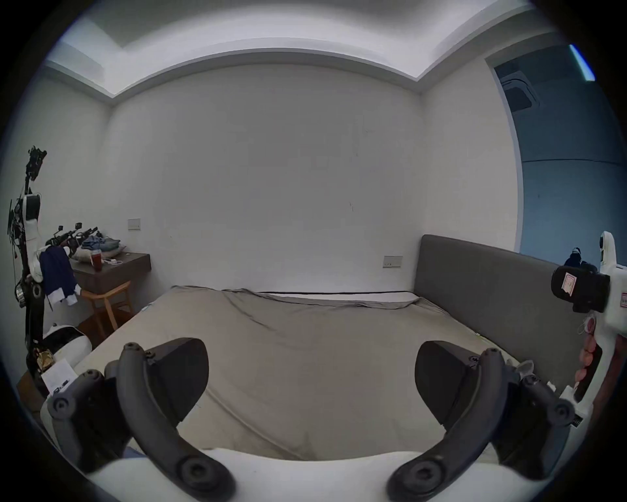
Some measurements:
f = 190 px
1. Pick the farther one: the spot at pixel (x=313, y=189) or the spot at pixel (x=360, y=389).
spot at pixel (x=313, y=189)
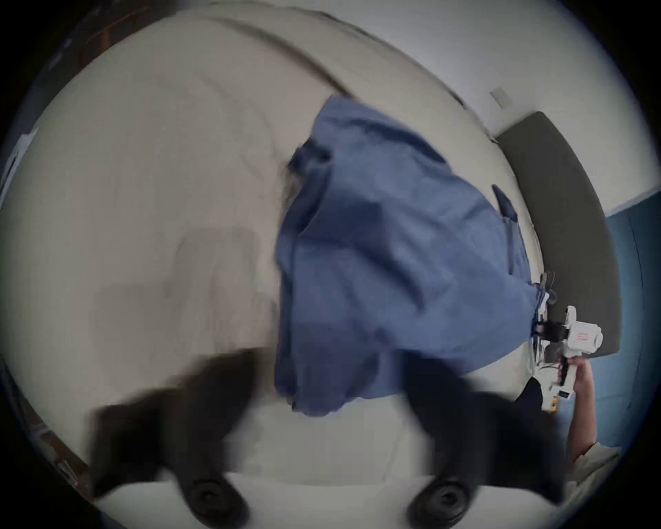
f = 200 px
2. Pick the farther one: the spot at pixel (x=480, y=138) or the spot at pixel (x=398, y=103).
spot at pixel (x=480, y=138)
